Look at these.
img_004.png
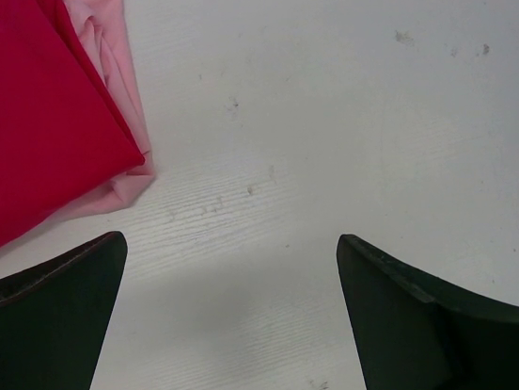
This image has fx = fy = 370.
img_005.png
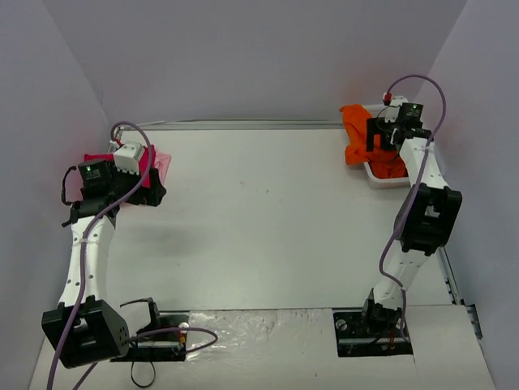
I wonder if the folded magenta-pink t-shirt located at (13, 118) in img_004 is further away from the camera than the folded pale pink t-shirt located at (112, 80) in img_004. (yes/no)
No

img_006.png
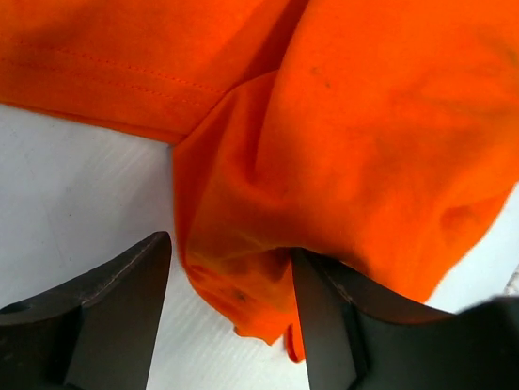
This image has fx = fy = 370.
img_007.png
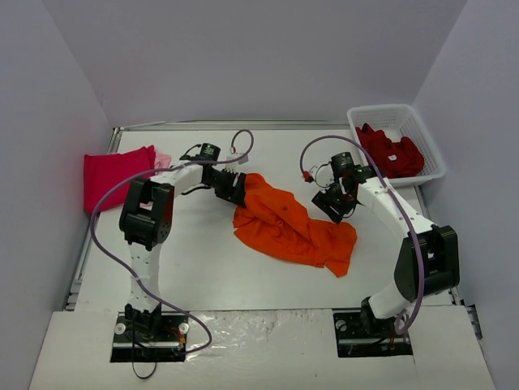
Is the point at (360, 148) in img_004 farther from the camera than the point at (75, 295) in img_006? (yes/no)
Yes

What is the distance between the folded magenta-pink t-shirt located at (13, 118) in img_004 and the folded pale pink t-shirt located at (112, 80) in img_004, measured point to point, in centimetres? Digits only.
8.9

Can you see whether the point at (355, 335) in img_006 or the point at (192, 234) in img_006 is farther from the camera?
point at (192, 234) in img_006

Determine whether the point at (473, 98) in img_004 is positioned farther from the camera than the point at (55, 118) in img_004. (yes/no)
Yes

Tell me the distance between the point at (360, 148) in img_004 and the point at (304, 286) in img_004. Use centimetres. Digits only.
14.7

